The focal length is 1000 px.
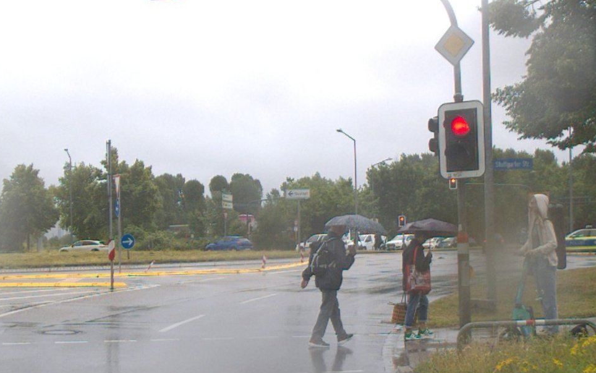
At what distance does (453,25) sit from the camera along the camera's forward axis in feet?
46.2

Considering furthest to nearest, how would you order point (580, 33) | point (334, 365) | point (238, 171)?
1. point (238, 171)
2. point (580, 33)
3. point (334, 365)

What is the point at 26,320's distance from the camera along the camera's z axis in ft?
57.7

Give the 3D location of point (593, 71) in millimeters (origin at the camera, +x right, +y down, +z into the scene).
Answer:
(6759, -2498, 23446)

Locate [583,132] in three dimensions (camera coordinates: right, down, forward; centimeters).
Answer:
(694, -123, 2478)

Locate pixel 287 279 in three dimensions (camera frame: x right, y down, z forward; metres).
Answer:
(-0.47, 3.85, 43.30)

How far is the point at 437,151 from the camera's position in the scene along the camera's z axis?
1424 cm

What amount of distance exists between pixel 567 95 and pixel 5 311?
41.2 ft

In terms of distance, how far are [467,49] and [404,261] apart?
10.1 ft

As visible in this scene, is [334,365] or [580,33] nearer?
[334,365]

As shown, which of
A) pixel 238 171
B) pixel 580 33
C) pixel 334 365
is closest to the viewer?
pixel 334 365

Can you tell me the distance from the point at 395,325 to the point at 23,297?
10922 mm

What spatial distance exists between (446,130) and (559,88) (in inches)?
333

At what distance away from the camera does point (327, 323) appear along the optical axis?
13.9 m

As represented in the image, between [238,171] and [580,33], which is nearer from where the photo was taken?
[580,33]

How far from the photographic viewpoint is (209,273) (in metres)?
33.7

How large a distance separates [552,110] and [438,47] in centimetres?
914

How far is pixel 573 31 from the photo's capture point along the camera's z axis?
21679 mm

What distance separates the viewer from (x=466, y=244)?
13944 millimetres

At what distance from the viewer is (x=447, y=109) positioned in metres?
13.9

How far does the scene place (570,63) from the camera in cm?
2096

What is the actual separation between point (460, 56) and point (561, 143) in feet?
39.6
